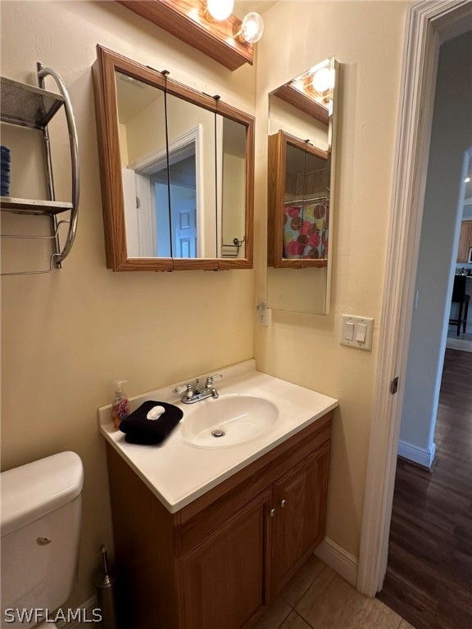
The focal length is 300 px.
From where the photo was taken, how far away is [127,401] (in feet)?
3.62

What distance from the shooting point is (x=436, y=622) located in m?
1.17

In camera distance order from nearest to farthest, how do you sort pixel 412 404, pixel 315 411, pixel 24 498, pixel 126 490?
pixel 24 498 < pixel 126 490 < pixel 315 411 < pixel 412 404

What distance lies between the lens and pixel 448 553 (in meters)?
1.45

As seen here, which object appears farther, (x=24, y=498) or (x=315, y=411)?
(x=315, y=411)

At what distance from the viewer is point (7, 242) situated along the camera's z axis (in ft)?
2.81

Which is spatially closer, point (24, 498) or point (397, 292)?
point (24, 498)

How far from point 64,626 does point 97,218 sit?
4.87 ft

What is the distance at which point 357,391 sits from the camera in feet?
4.00

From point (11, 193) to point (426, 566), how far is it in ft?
7.38

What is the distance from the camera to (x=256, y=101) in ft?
4.69

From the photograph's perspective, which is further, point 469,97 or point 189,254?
point 469,97

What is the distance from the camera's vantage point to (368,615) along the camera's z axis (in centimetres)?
120

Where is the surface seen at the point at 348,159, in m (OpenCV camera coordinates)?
(0.44, -0.60, 1.14)

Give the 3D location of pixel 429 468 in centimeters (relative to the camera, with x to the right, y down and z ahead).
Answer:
(132, 104, 200)

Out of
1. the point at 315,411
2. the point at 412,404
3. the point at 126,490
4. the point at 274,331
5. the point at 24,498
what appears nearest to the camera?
the point at 24,498

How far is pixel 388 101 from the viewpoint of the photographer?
1019mm

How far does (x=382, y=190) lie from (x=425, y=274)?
3.97 ft

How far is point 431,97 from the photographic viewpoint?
1004 millimetres

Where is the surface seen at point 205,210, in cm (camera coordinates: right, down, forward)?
(-13, -44, 125)

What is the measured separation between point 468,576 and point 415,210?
5.37 ft

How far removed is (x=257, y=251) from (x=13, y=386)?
1.15 m

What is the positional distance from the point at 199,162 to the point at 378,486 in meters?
1.51
